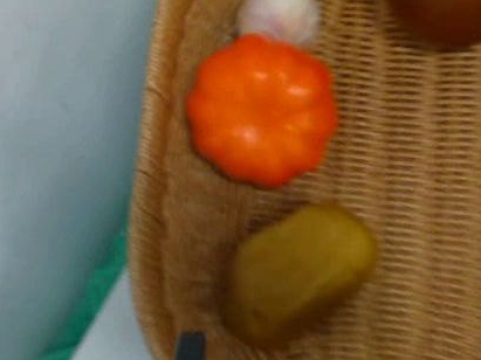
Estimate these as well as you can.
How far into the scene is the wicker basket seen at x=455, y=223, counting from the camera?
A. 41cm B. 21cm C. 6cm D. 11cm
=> A.
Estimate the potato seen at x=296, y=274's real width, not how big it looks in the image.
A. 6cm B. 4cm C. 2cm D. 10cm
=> A.
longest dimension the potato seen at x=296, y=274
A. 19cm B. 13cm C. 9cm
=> C.
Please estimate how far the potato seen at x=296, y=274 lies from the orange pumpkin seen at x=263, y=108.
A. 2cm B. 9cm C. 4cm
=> B.
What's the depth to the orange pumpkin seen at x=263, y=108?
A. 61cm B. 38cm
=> B.
